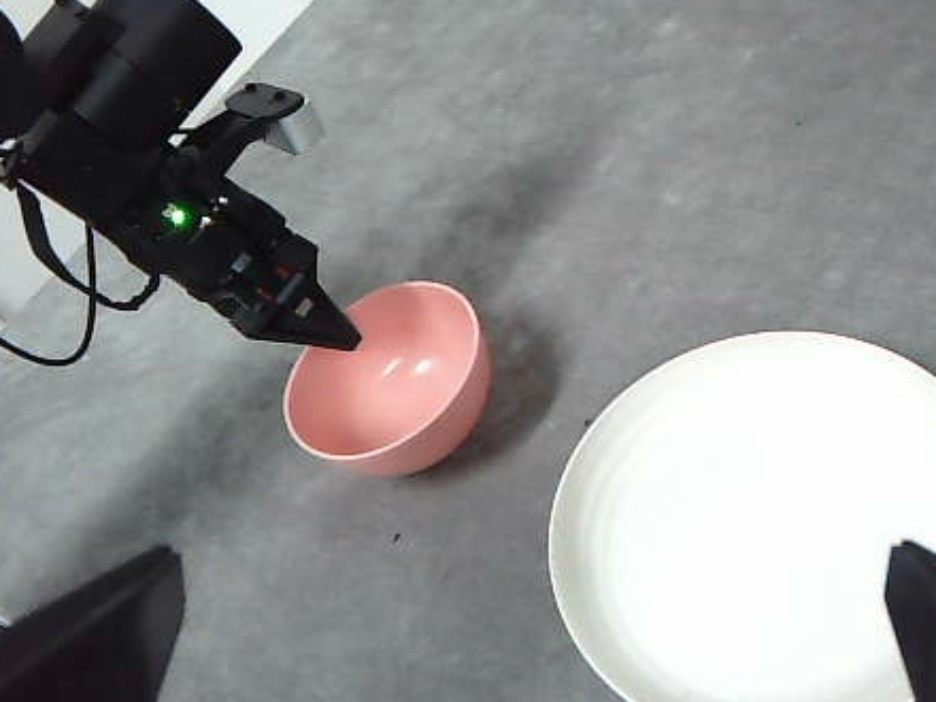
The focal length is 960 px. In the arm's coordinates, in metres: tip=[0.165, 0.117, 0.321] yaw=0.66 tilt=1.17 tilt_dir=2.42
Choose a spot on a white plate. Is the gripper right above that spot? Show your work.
White plate: pixel (737, 500)
Where the gripper would land: below the image
Offset right in the image ≈ -0.022 m
Offset up in the image ≈ 0.197 m
Image right, in the arm's axes = (cos(yaw), sin(yaw)) = (cos(0.66), sin(0.66)) = (0.790, 0.613)
Image up, in the arm's axes = (-sin(yaw), cos(yaw)) = (-0.613, 0.790)
Move = offset right × image right + offset up × image up = -0.022 × (0.790, 0.613) + 0.197 × (-0.613, 0.790) = (-0.138, 0.142) m
New position = tip + move = (0.165, 0.117) + (-0.138, 0.142) = (0.027, 0.259) m
Distance to move = √((-0.138)² + 0.142²) = 0.198 m
Lined up (within 0.02 m)? 0.198 ≥ 0.02, so no
